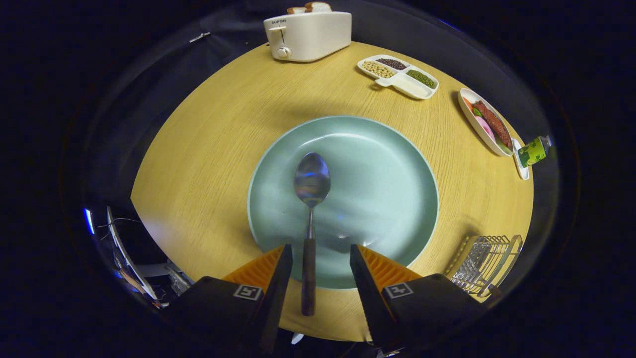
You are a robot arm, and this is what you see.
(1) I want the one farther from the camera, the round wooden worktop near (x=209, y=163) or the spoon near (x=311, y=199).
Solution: I'd go with the round wooden worktop.
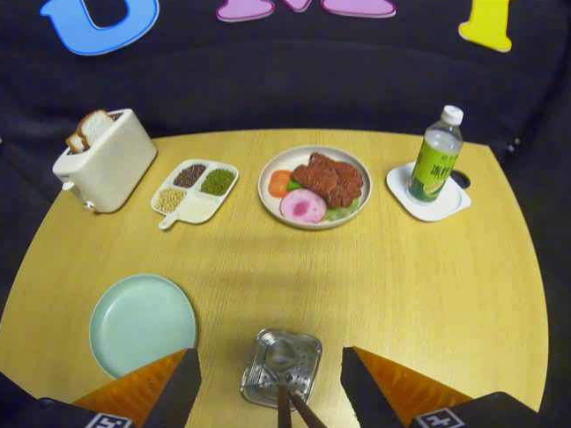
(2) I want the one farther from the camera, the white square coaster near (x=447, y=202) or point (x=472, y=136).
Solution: I'd go with point (x=472, y=136).
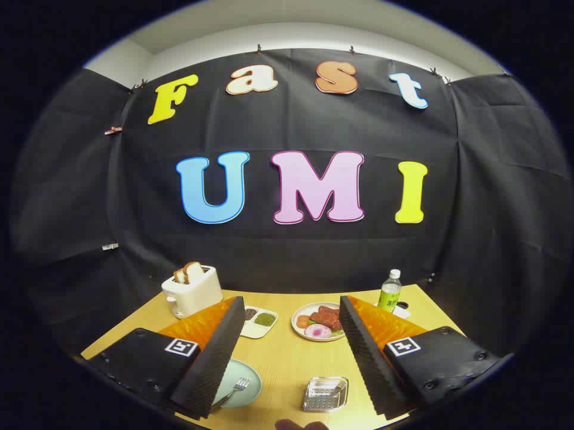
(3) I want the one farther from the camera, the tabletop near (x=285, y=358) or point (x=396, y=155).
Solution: I'd go with point (x=396, y=155).
